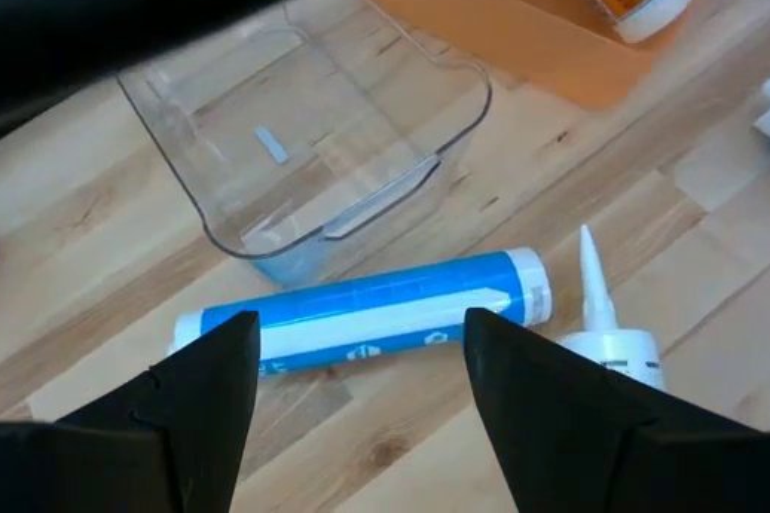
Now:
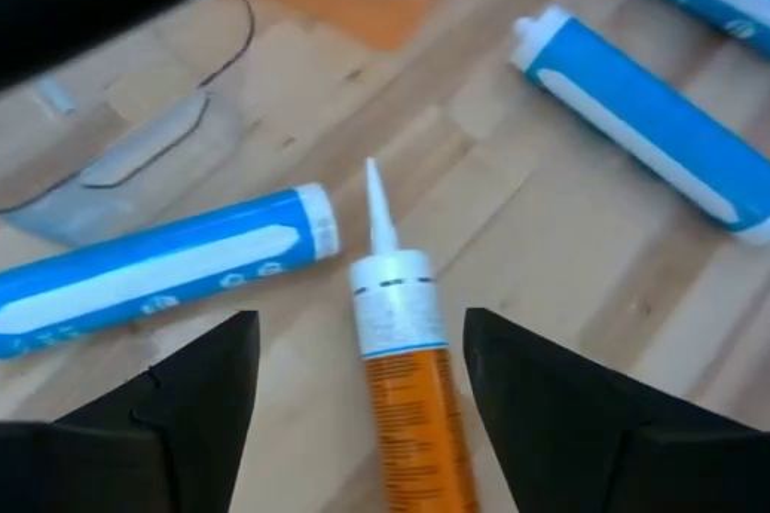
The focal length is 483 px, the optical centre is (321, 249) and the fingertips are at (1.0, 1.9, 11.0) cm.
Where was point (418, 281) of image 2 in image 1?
[644, 366]
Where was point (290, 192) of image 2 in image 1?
[502, 255]
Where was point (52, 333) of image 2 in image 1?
[266, 367]
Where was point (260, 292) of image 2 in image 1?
[457, 352]
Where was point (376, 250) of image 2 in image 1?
[592, 325]
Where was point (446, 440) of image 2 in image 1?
out of view
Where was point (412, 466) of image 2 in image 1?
out of view
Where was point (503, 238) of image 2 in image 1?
[743, 325]
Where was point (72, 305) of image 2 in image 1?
[289, 344]
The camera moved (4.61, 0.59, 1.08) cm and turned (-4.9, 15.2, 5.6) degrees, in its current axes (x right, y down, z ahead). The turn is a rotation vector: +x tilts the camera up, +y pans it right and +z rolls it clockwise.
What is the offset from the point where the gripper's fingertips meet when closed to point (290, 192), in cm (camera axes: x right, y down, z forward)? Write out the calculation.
Same point in image 1: (502, 255)
Lens distortion: small
With the camera's turn undone = (502, 255) rotated by (4.9, -15.2, -5.6) degrees = (364, 204)
Disparity in x = 364 − 290 = 74 px
Pixels from centre = 364 − 321 = 43 px
Depth = (focal length × move right − pixels from centre × move ahead) / disparity = (483 × 4.61 − 43 × 1.08) / 74 = (2226.63 − 46.44) / 74 = 2180.19 / 74 = 29.5 cm
Right of the camera = (x − centre x) × depth / focal length = (290 − 321) × 29.5 / 483 = -1.9 cm
Down from the camera = (y − centre y) × depth / focal length = (192 − 249) × 29.5 / 483 = -3.5 cm
From the fingertips = (right, down, depth) − fingertips = (-1.9, -3.5, 29.5) − (1.0, 1.9, 11.0) = (-2.9, -5.4, 18.5) cm
Would closing now pinch that exact spot? no
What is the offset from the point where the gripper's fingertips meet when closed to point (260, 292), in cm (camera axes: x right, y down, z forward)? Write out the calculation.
Same point in image 1: (457, 352)
Lens distortion: small
With the camera's turn undone = (457, 352) rotated by (4.9, -15.2, -5.6) degrees = (332, 299)
Disparity in x = 332 − 260 = 72 px
Pixels from centre = 332 − 321 = 11 px
Depth = (focal length × move right − pixels from centre × move ahead) / disparity = (483 × 4.61 − 11 × 1.08) / 72 = (2226.63 − 11.88) / 72 = 2214.75 / 72 = 30.8 cm
Right of the camera = (x − centre x) × depth / focal length = (260 − 321) × 30.8 / 483 = -3.9 cm
Down from the camera = (y − centre y) × depth / focal length = (292 − 249) × 30.8 / 483 = 2.7 cm
From the fingertips = (right, down, depth) − fingertips = (-3.9, 2.7, 30.8) − (1.0, 1.9, 11.0) = (-4.9, 0.8, 19.8) cm
Would closing now pinch that exact spot? no
